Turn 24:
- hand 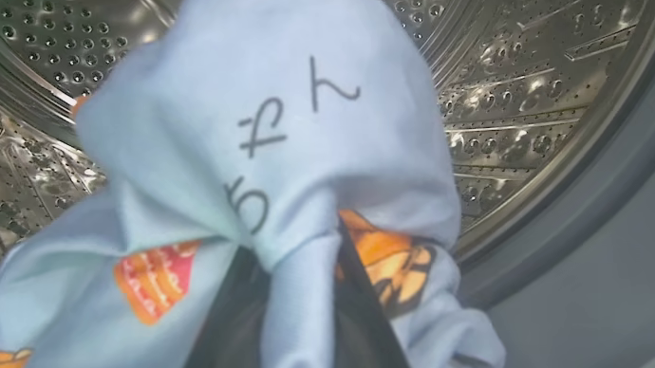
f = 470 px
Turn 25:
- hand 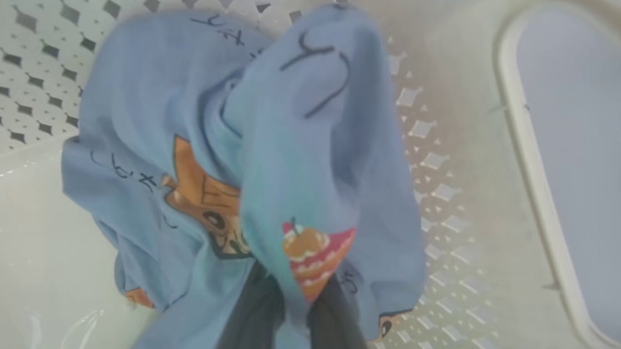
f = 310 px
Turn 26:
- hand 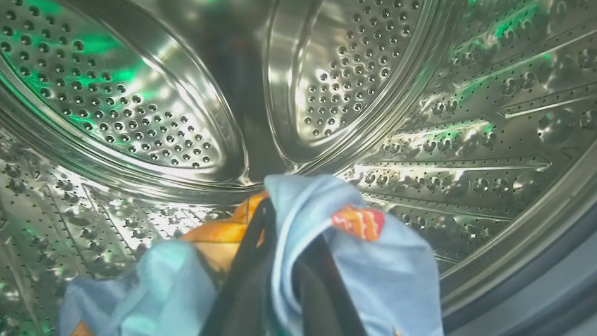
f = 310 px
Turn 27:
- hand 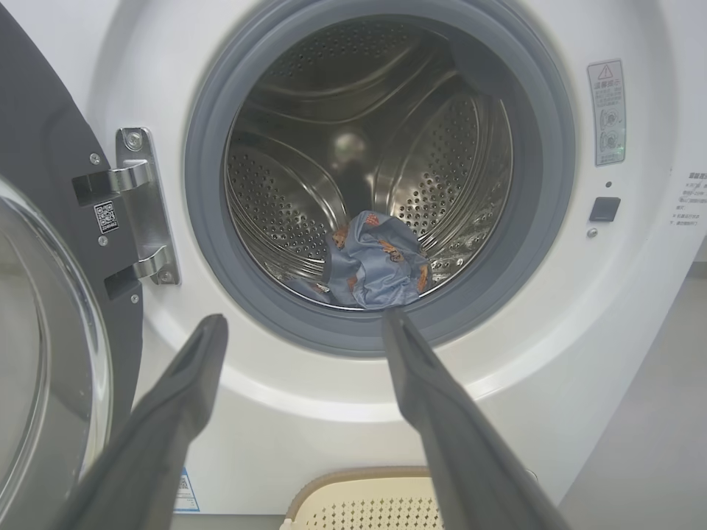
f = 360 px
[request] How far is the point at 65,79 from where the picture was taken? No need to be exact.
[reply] The point at 65,79 sits 10 inches from the camera.
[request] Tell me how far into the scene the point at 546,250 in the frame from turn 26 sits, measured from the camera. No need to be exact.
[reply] The point at 546,250 in the frame from turn 26 has a depth from the camera of 6 inches.
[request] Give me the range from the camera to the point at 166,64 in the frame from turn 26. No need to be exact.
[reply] The point at 166,64 in the frame from turn 26 has a depth from the camera of 12 inches.
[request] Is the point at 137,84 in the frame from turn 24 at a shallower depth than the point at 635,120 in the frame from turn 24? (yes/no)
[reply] yes
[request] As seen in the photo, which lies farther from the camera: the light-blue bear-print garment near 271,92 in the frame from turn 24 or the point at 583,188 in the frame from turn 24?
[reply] Of the light-blue bear-print garment near 271,92 in the frame from turn 24 and the point at 583,188 in the frame from turn 24, the one farther from the camera is the point at 583,188 in the frame from turn 24.
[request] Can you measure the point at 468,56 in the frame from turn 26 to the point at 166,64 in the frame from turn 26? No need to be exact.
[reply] Going straight from the point at 468,56 in the frame from turn 26 to the point at 166,64 in the frame from turn 26 covers 12 inches.
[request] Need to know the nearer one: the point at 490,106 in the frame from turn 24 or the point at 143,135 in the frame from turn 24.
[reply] Of the two, the point at 490,106 in the frame from turn 24 and the point at 143,135 in the frame from turn 24, the one nearest the camera is the point at 143,135 in the frame from turn 24.
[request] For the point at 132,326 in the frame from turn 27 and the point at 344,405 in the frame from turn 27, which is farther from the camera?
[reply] For the point at 132,326 in the frame from turn 27 versus the point at 344,405 in the frame from turn 27, the deeper object is the point at 344,405 in the frame from turn 27.
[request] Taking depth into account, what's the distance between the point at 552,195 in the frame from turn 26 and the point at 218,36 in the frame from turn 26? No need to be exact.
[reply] The segment joining the point at 552,195 in the frame from turn 26 and the point at 218,36 in the frame from turn 26 has a length of 11 inches.
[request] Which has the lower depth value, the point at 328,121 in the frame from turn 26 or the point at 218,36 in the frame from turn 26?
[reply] When the point at 328,121 in the frame from turn 26 and the point at 218,36 in the frame from turn 26 are compared by distance to the camera, the closer is the point at 218,36 in the frame from turn 26.
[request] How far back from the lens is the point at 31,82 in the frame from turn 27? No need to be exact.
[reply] The camera's distance to the point at 31,82 in the frame from turn 27 comes out to 7 inches.
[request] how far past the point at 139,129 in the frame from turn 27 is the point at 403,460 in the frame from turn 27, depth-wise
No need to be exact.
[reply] Relative to the camera, the point at 403,460 in the frame from turn 27 is deeper than the point at 139,129 in the frame from turn 27 by 7 inches.
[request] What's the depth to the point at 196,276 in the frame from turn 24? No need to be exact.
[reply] The distance between the lens and the point at 196,276 in the frame from turn 24 is 4 inches.
